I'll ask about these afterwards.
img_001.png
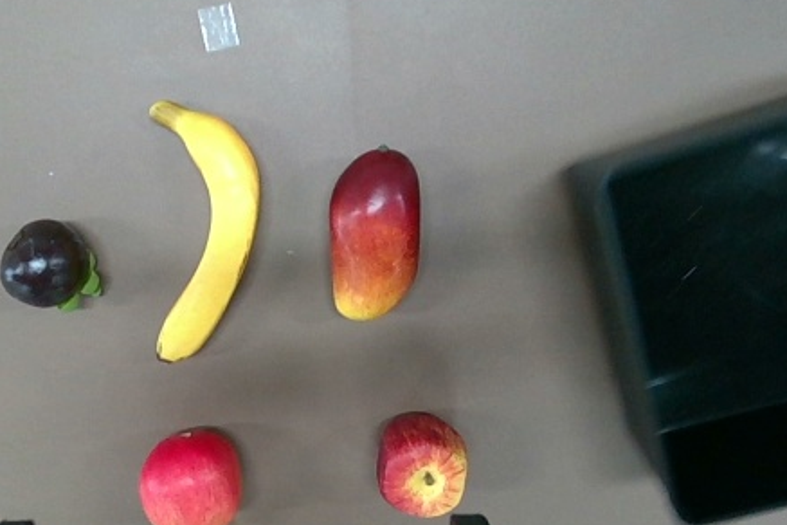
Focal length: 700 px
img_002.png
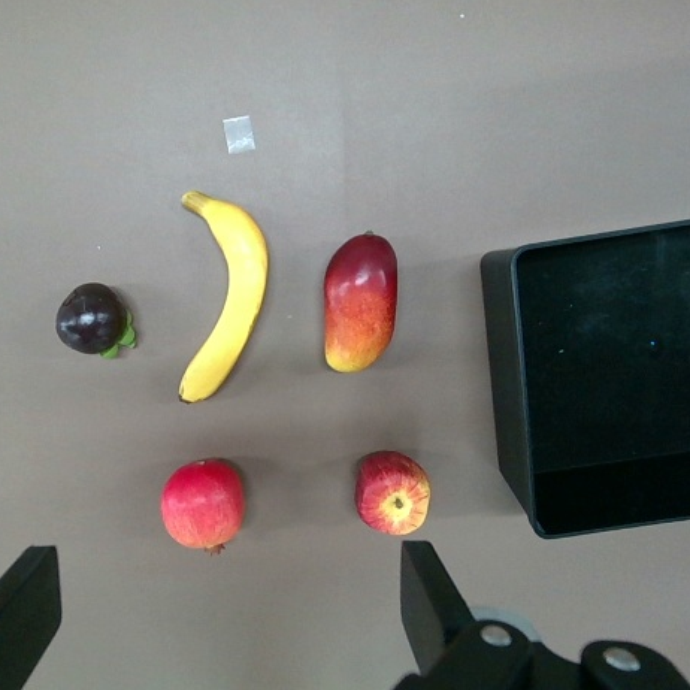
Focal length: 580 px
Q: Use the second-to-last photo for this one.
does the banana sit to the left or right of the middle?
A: left
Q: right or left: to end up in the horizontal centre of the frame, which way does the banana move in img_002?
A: right
